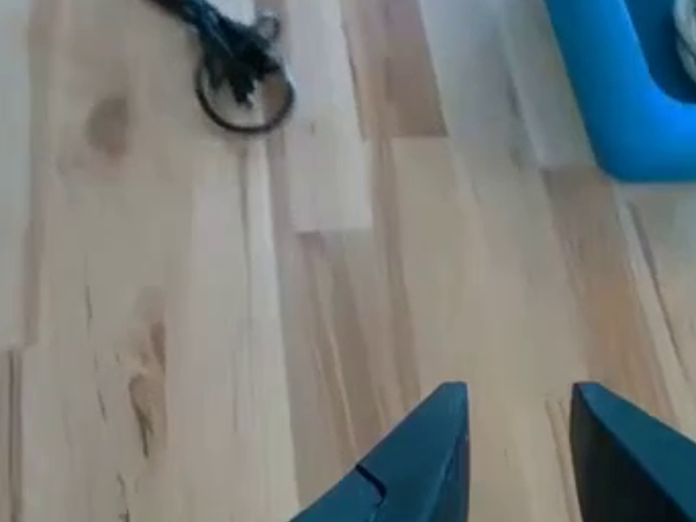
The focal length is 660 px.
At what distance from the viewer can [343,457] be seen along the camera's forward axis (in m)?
0.255

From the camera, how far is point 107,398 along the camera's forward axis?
260 mm

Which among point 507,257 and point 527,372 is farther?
point 507,257

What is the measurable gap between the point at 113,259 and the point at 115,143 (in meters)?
0.057

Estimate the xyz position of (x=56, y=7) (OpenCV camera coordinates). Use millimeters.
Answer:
(-134, -119, 345)

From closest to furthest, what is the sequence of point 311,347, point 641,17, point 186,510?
point 186,510 < point 311,347 < point 641,17

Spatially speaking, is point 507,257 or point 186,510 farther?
point 507,257

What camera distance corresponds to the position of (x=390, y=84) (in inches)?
13.57

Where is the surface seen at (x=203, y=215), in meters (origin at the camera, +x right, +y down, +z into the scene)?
(-0.060, -0.019, 0.299)

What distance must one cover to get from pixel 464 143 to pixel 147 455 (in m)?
0.200

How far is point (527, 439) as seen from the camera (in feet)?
0.866

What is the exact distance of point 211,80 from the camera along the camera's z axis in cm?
32.8

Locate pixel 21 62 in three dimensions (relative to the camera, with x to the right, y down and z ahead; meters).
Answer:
(-0.142, -0.088, 0.327)

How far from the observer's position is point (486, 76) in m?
0.354

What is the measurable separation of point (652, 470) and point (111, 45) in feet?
1.077

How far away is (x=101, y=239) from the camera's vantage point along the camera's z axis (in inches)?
11.41

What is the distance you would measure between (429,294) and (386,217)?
0.139 feet

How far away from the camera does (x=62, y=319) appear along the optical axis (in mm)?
273

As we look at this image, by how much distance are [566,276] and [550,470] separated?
0.092m

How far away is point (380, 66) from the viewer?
13.73 inches

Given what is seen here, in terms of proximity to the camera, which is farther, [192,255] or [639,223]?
[639,223]

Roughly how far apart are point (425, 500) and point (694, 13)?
402 millimetres

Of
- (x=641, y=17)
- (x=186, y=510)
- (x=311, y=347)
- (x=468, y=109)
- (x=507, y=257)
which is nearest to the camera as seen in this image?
(x=186, y=510)
